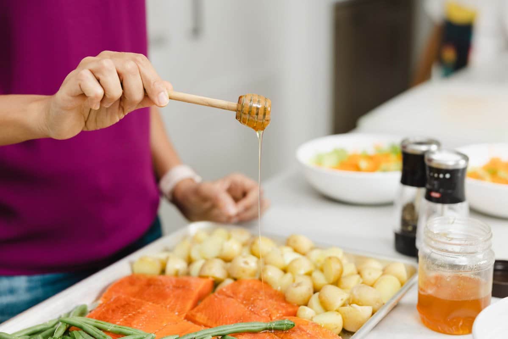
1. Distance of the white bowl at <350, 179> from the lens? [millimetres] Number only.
1458
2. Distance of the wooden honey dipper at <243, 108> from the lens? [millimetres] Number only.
1071
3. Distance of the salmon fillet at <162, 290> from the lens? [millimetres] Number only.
1172
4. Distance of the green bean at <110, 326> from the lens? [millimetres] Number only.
1061
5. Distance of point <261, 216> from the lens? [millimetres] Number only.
1479
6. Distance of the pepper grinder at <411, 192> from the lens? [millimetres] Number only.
1280
